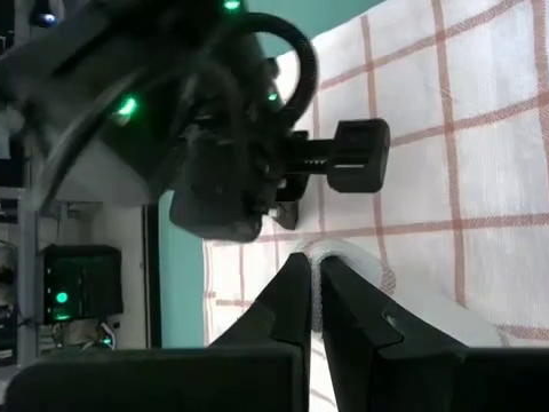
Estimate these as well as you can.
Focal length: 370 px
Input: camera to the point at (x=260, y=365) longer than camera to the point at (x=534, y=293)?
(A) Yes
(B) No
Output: B
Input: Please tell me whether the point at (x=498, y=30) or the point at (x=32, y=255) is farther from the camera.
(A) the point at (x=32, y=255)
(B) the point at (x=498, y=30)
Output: A
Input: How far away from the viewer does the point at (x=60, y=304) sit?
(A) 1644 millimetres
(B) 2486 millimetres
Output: B
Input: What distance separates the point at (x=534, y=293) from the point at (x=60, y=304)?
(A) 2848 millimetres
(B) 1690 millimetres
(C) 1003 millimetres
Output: A
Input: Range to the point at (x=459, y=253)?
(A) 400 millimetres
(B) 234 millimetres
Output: B
